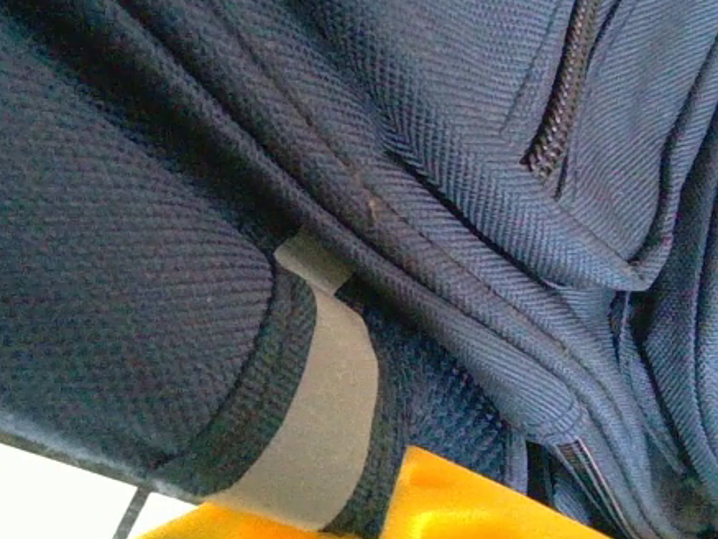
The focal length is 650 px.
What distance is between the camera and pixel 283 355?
66mm

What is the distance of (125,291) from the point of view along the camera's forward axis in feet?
0.201

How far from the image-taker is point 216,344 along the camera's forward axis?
0.209 feet

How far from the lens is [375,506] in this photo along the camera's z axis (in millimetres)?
68

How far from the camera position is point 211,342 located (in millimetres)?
64

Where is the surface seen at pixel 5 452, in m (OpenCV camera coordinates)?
(-0.069, 0.036, 0.128)

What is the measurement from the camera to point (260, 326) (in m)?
0.067

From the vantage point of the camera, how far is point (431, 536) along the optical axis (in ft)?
0.232

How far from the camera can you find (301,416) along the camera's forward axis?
0.216 feet

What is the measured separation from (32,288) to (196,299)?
0.048 ft

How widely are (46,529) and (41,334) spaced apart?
0.315 feet

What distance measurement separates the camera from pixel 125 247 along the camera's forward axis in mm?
62

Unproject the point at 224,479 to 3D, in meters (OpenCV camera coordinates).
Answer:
(-0.013, 0.020, 0.063)

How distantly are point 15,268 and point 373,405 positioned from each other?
0.038 metres

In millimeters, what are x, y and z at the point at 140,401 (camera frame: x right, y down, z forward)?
(-20, 12, 61)
